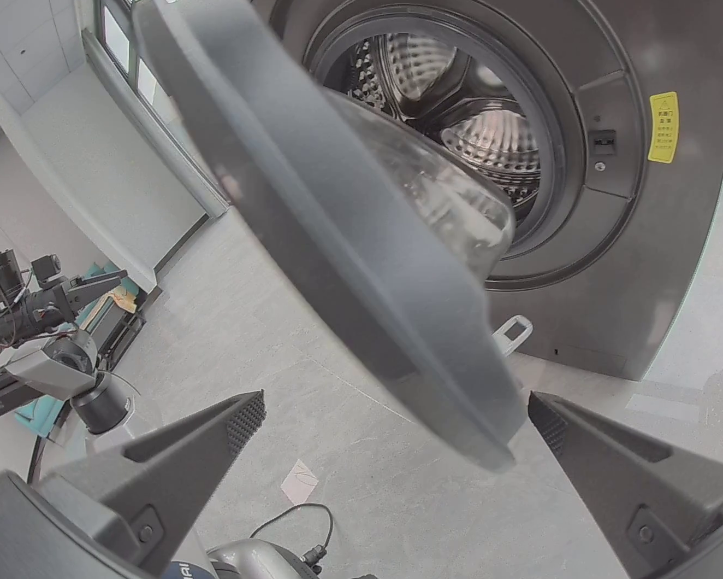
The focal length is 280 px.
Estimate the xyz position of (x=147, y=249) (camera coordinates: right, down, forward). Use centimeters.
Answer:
(-236.2, -37.4, 271.9)

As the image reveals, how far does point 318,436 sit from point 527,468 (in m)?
0.487

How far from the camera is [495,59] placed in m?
0.151

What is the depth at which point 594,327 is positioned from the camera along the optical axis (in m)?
0.323

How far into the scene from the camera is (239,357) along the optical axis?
3.652 feet

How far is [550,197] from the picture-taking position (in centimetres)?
22.1

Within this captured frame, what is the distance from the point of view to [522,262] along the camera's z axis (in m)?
0.316

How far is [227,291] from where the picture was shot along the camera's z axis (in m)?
1.621

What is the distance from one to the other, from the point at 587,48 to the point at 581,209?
0.146m

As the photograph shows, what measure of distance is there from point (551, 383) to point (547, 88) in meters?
0.516

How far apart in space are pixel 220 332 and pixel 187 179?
227.6 cm

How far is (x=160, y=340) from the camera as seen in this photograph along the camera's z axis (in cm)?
177.6

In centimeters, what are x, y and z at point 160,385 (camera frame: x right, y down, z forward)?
(-109.4, 54.3, 137.2)

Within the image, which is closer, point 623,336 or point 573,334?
point 623,336

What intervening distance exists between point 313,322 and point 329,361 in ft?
0.654

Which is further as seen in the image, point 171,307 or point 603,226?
point 171,307

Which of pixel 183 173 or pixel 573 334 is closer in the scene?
pixel 573 334

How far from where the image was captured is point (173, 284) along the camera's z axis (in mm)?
2518

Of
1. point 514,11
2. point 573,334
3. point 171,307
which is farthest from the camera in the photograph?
point 171,307

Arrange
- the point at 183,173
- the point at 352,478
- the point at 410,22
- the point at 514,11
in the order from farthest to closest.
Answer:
1. the point at 183,173
2. the point at 352,478
3. the point at 410,22
4. the point at 514,11

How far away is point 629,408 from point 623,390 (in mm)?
37

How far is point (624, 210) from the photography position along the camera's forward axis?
0.584 ft

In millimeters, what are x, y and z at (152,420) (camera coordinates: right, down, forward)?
(-1041, 673, 1207)
